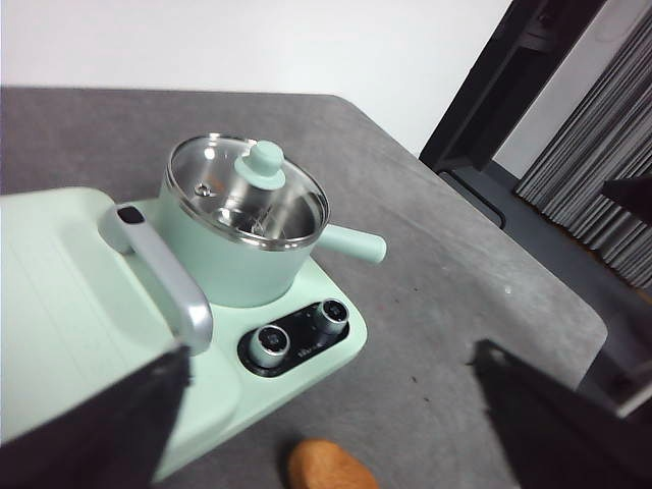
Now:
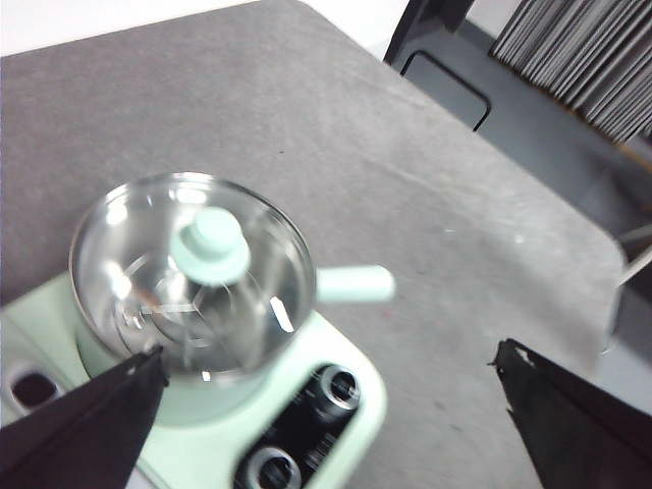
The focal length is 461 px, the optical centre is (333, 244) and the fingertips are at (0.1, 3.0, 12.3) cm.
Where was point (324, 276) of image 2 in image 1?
[330, 227]
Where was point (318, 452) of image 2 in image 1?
[308, 351]
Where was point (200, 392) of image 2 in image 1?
[233, 249]
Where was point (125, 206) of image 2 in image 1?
[211, 147]
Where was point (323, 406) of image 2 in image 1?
[316, 324]
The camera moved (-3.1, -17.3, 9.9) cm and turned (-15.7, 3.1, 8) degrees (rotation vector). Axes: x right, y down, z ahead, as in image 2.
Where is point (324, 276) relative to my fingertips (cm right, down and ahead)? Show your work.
Match in image 1: (330, 227)
Lens distortion: small
Corrected for the turn = (330, 227) rotated by (15.7, -3.1, -8) degrees = (293, 99)
Shift in y = 99 - 276 = -177 px
Pixels from centre = 99 - 244 = -145 px
Depth = (focal length · move down - pixels from centre · move ahead) / shift = (461 · (-17.3) - (-145) · 9.9) / (-177) = (-7975.3 - (-1435.5)) / (-177) = -6539.8 / (-177) = 36.9 cm
Right of the camera = (x - centre x) · depth / focal length = (324 - 333) · 36.9 / 461 = -0.7 cm
Down from the camera = (y - centre y) · depth / focal length = (276 - 244) · 36.9 / 461 = 2.6 cm
From the fingertips = (right, down, depth) - fingertips = (-0.7, 2.6, 36.9) - (0.1, 3.0, 12.3) = (-0.8, -0.4, 24.6) cm
Between the fingers? no
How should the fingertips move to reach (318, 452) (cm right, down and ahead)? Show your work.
Match in image 1: (308, 351)
Lens distortion: small
Corrected for the turn = (308, 351) rotated by (15.7, -3.1, -8) degrees = (290, 227)
Shift in y = 227 - 452 = -225 px
Pixels from centre = 227 - 244 = -17 px
Depth = (focal length · move down - pixels from centre · move ahead) / shift = (461 · (-17.3) - (-17) · 9.9) / (-225) = (-7975.3 - (-168.3)) / (-225) = -7807 / (-225) = 34.7 cm
Right of the camera ≈ -1.1 cm
Down from the camera ≈ 15.5 cm
From the fingertips = (right, down, depth) - fingertips = (-1.1, 15.5, 34.7) - (0.1, 3.0, 12.3) = (-1.2, 12.5, 22.4) cm
Between the fingers? no
